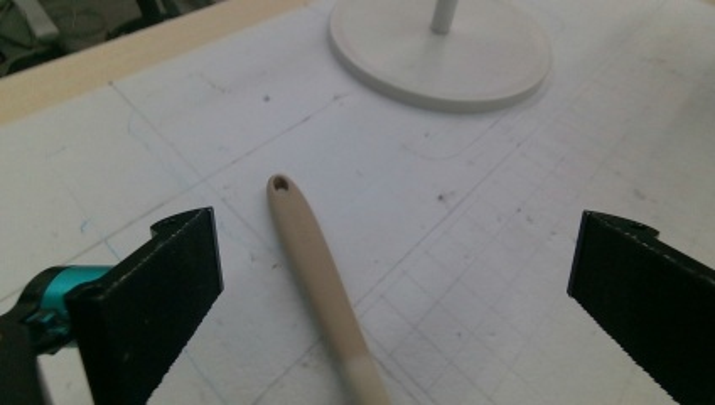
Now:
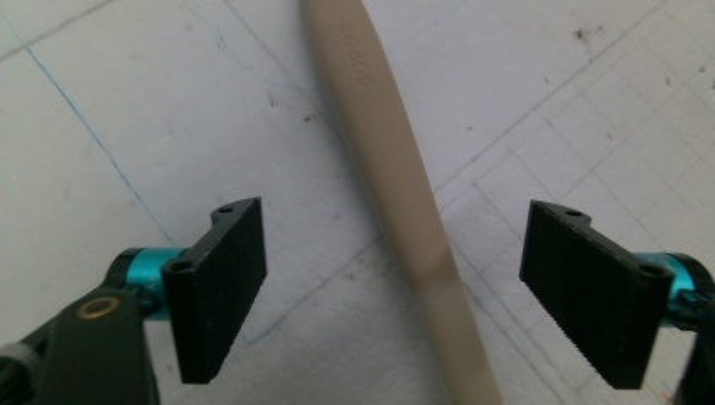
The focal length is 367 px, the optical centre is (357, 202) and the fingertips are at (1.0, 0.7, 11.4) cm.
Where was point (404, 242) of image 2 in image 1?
[336, 336]
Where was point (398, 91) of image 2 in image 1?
[328, 244]
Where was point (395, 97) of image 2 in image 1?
[326, 248]
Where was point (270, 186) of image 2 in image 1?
[251, 311]
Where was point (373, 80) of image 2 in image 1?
[312, 239]
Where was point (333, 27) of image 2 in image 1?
[288, 211]
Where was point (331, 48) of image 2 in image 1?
[287, 223]
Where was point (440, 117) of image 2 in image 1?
[357, 256]
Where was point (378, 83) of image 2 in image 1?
[316, 241]
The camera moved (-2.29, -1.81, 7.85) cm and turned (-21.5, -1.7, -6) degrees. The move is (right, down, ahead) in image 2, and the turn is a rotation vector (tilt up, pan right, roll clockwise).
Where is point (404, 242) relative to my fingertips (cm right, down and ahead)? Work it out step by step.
Match in image 1: (336, 336)
Lens distortion: small
Corrected for the turn = (336, 336) rotated by (21.5, 1.7, 6) degrees = (342, 191)
Parallax in x = 342 - 404 = -62 px
Pixels from centre = 342 - 357 = -15 px
Depth = (focal length * move right - pixels from centre * move ahead) / parallax = (367 * (-2.29) - (-15) * 7.85) / (-62) = (-840.43 - (-117.75)) / (-62) = -722.68 / (-62) = 11.7 cm
Right of the camera = (x - centre x) * depth / focal length = (404 - 357) * 11.7 / 367 = 1.5 cm
Down from the camera = (y - centre y) * depth / focal length = (242 - 202) * 11.7 / 367 = 1.3 cm
From the fingertips = (right, down, depth) - fingertips = (1.5, 1.3, 11.7) - (1.0, 0.7, 11.4) = (0.5, 0.6, 0.3) cm
Between the fingers? yes
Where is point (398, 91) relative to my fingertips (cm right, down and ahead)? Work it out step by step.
Match in image 1: (328, 244)
Lens distortion: small
Corrected for the turn = (328, 244) rotated by (21.5, 1.7, 6) degrees = (341, 101)
Parallax in x = 341 - 398 = -57 px
Pixels from centre = 341 - 357 = -16 px
Depth = (focal length * move right - pixels from centre * move ahead) / parallax = (367 * (-2.29) - (-16) * 7.85) / (-57) = (-840.43 - (-125.6)) / (-57) = -714.83 / (-57) = 12.5 cm
Right of the camera = (x - centre x) * depth / focal length = (398 - 357) * 12.5 / 367 = 1.4 cm
Down from the camera = (y - centre y) * depth / focal length = (91 - 202) * 12.5 / 367 = -3.8 cm
From the fingertips = (right, down, depth) - fingertips = (1.4, -3.8, 12.5) - (1.0, 0.7, 11.4) = (0.4, -4.5, 1.1) cm
Between the fingers? no
